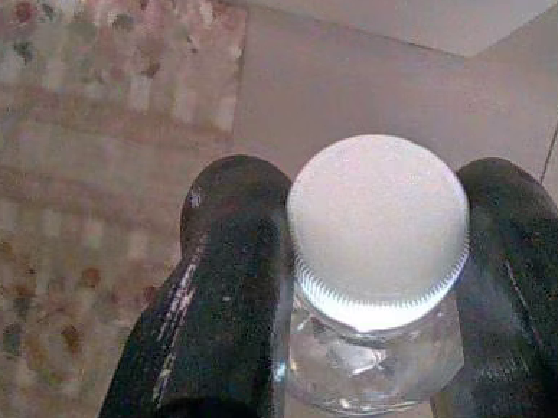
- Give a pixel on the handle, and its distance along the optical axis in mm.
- I don't see the handle anywhere in the frame.
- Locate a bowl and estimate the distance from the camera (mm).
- No bowl in view, so I can't say.
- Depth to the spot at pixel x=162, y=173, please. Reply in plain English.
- Along the camera's viewing axis, the spot at pixel x=162, y=173 is 662 millimetres out.
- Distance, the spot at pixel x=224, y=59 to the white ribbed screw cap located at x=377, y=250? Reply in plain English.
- The segment joining the spot at pixel x=224, y=59 and the white ribbed screw cap located at x=377, y=250 has a length of 575 millimetres.
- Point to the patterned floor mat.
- x=25, y=250
